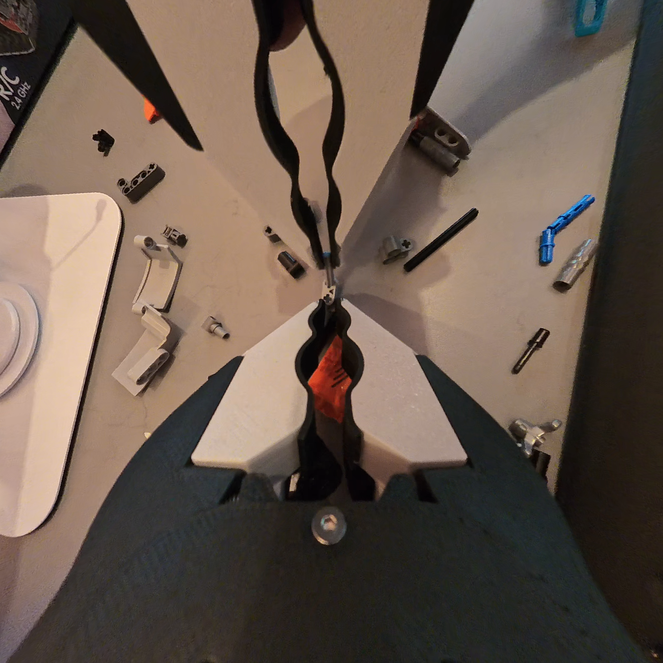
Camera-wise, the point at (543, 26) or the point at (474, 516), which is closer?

the point at (474, 516)

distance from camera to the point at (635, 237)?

11.8 centimetres

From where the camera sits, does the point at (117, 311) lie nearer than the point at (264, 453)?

no

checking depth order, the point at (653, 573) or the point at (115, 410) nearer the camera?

the point at (653, 573)

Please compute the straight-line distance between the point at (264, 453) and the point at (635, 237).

16.9 centimetres

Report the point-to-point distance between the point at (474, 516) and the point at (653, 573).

10.0 centimetres

